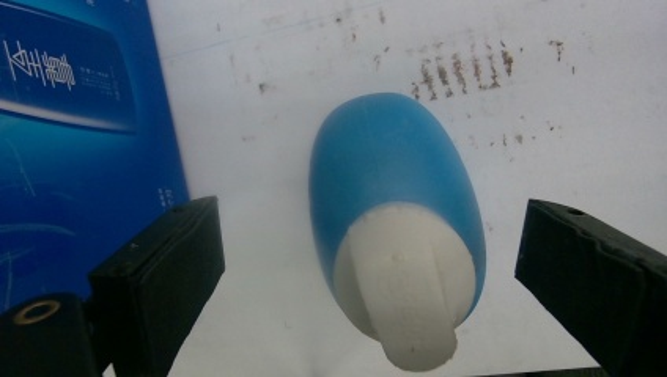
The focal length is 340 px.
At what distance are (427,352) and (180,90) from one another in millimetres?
275

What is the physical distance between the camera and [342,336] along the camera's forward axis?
28.5 cm

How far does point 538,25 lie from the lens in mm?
235

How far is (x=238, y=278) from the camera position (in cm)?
29.1

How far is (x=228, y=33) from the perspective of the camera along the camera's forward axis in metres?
0.26

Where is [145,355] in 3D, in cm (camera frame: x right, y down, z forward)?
(-3.5, 3.1, 6.2)

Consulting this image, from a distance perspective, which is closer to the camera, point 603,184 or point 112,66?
point 112,66

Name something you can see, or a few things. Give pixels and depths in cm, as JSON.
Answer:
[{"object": "white cap", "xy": [405, 296], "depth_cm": 7.1}]

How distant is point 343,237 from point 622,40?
264 mm

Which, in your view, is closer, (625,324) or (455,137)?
(625,324)

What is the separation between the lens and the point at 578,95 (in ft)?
0.78

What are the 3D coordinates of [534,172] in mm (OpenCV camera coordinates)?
(146, -12, 248)

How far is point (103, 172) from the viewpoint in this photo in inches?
7.89

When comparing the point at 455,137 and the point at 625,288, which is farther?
the point at 455,137

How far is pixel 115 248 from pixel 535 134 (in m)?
0.29

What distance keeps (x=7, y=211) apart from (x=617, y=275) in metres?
0.21

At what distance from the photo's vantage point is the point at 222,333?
300mm

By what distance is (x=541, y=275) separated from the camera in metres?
0.09
